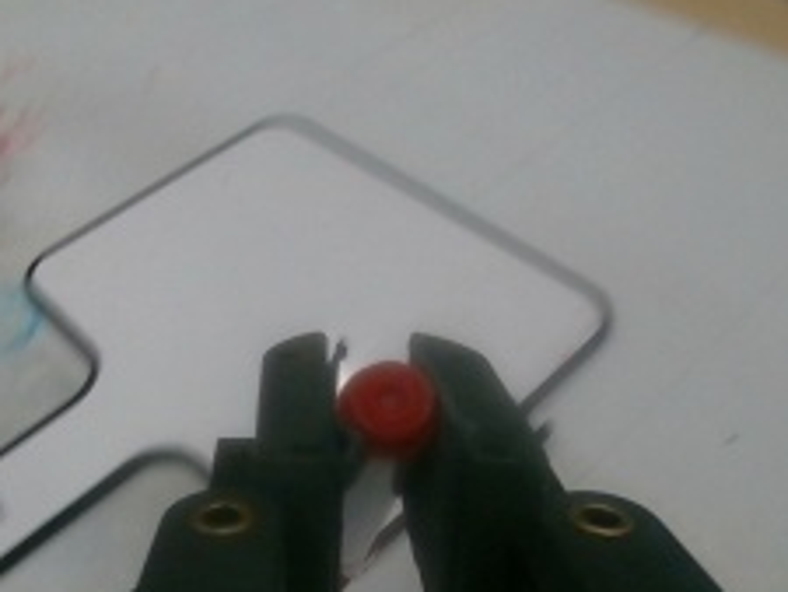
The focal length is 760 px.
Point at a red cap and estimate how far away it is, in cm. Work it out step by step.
Pixel: (386, 397)
Edges: (357, 374), (426, 444)
Span in pixels = √((426 − 357)² + (444 − 374)²) = 98 px
Real span ≈ 1.2 cm
Distance = focal length × real span ÷ span in pixels = 760 × 1.2 ÷ 98 = 9.3 cm
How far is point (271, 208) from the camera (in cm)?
34.7
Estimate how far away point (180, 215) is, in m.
0.350
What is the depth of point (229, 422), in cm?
27.6
